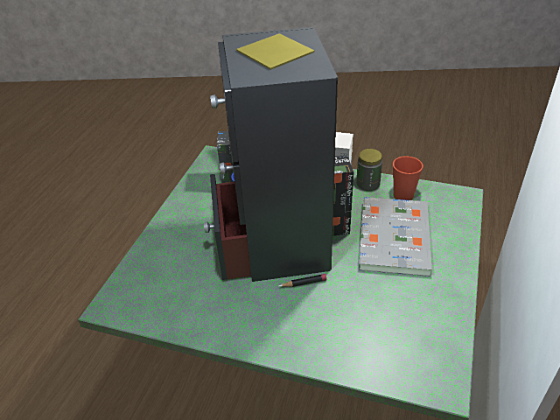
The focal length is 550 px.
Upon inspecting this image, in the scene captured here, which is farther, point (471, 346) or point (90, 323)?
point (90, 323)

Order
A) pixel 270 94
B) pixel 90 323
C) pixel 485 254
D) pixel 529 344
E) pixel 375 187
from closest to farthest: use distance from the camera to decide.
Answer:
pixel 270 94 < pixel 529 344 < pixel 90 323 < pixel 375 187 < pixel 485 254

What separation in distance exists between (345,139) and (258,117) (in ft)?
1.38

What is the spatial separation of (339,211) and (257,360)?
0.42 m

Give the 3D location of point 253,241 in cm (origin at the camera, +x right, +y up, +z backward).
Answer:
(-5.9, -7.1, -121.3)

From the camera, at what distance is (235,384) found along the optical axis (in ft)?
6.70

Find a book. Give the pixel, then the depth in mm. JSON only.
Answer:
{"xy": [395, 237], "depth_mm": 1357}

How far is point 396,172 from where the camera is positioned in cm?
143.5

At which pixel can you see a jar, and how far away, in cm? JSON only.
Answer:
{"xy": [369, 169], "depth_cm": 148.0}

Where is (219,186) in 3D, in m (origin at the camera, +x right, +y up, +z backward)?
(-0.150, 0.057, -1.358)

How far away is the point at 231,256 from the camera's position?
49.26 inches

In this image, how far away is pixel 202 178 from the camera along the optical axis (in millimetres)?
1610

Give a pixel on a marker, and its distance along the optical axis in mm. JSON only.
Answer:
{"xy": [305, 281], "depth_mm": 1274}

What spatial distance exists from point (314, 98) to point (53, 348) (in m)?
1.71

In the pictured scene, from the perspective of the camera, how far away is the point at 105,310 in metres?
1.25

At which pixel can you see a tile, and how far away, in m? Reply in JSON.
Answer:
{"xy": [275, 51], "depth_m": 1.062}

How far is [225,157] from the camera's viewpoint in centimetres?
147.1

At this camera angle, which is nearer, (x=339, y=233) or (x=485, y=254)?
(x=339, y=233)

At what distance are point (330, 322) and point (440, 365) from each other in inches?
9.68

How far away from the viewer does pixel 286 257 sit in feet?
4.14

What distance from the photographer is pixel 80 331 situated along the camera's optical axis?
88.87 inches
